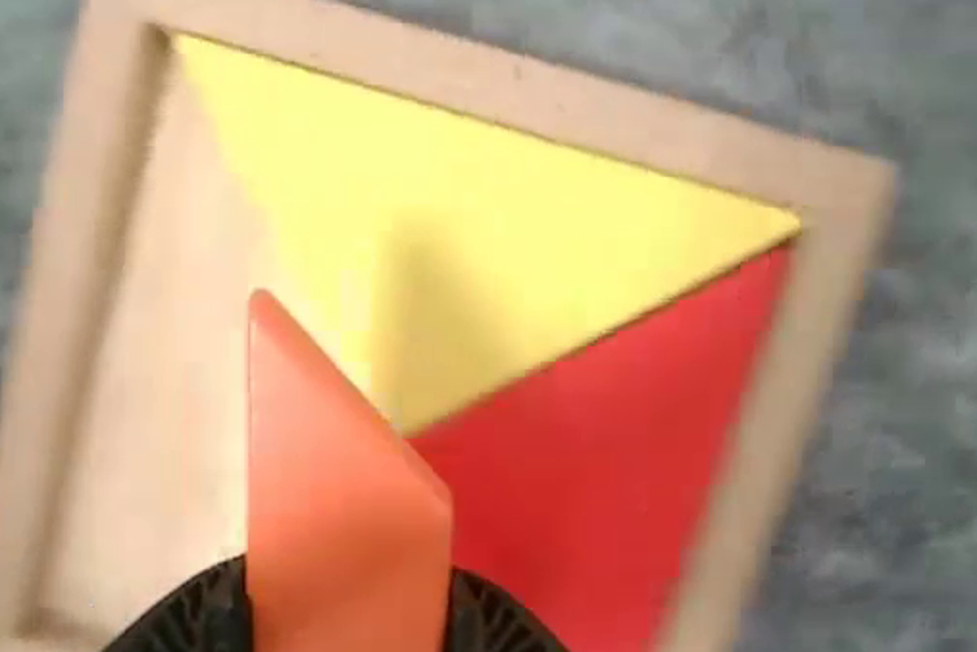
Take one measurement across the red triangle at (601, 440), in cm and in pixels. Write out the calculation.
Actual size ≈ 3.7 cm
Endpoints: (487, 400), (712, 479)
Apparent size = sqrt((712 - 487)^2 + (479 - 400)^2) = 238 px
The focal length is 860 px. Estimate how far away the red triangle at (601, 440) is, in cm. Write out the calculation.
Distance from the camera = focal length * actual size / apparent size = 860 * 3.7 / 238 = 13.4 cm
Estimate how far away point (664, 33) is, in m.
0.13
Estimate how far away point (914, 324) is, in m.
0.13
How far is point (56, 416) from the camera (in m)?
0.14
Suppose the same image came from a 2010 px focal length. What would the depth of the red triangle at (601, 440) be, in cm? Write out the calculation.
Distance from the camera = focal length * actual size / apparent size = 2010 * 3.7 / 238 = 31.2 cm
